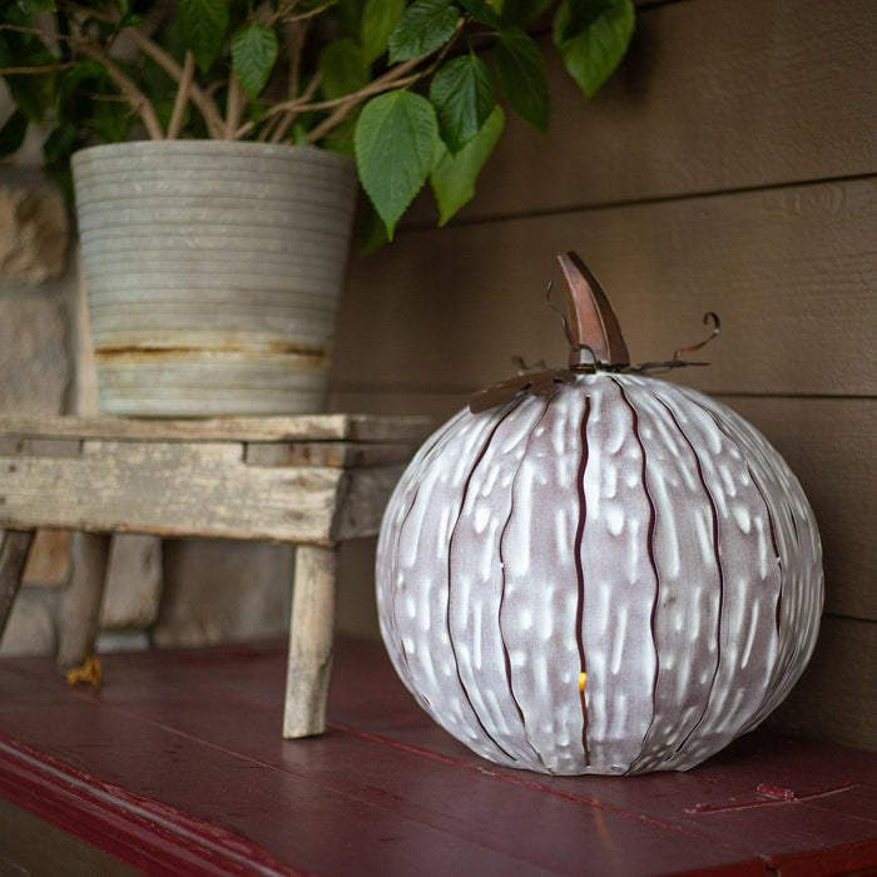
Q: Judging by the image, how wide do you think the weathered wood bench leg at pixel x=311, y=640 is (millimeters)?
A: 31 mm
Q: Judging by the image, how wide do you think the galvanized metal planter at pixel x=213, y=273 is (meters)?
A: 0.217 m
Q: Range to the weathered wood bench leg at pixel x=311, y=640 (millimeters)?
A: 1368 mm
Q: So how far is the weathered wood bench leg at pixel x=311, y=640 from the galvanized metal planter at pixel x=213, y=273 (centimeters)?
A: 30.0 cm
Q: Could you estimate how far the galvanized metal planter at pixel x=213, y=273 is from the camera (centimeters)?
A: 142.5 cm
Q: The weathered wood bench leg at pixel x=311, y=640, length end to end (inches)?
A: 5.7 in
